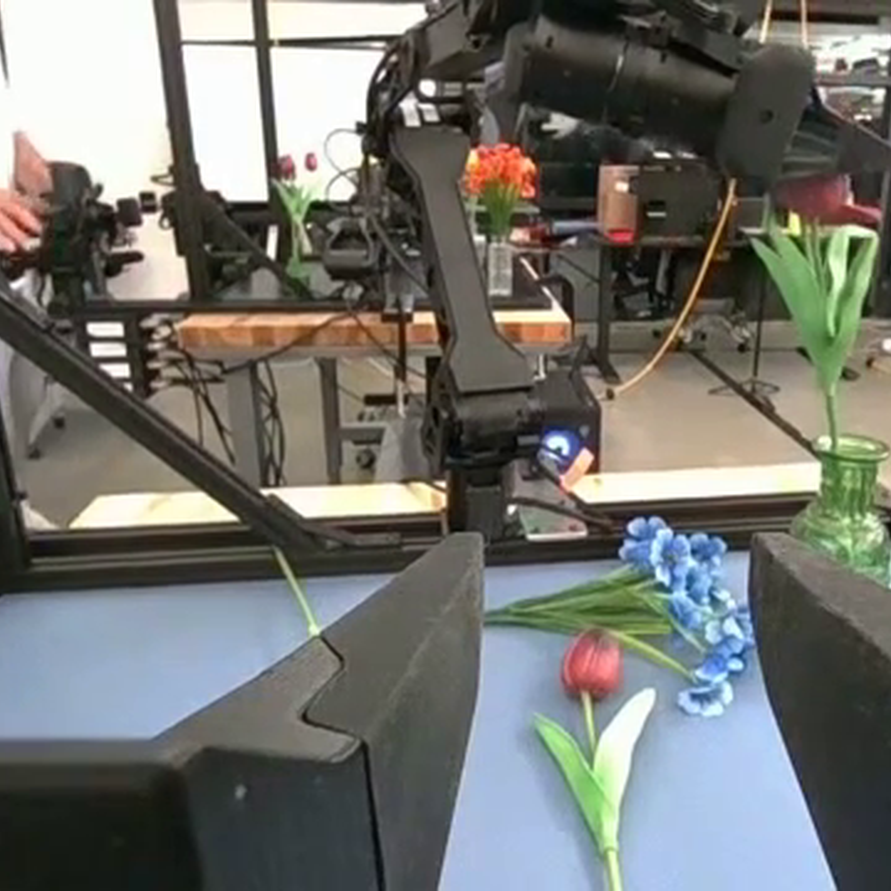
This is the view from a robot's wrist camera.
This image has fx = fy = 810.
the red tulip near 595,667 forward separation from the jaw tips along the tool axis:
30.1 cm
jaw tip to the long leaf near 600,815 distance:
32.1 cm
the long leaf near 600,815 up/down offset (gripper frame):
down by 25.0 cm
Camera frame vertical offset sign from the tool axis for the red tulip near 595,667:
down
